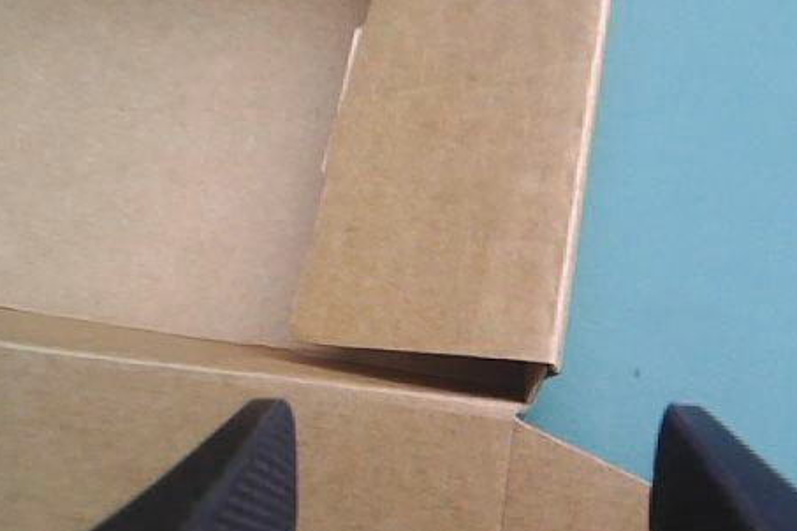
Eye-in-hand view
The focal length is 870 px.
Looking down the gripper's axis, how far ahead of the tips is the box at (196, 197)?
Something like 22.9 cm.
Looking down from my wrist, is the box at (196, 197) off to my left?
yes
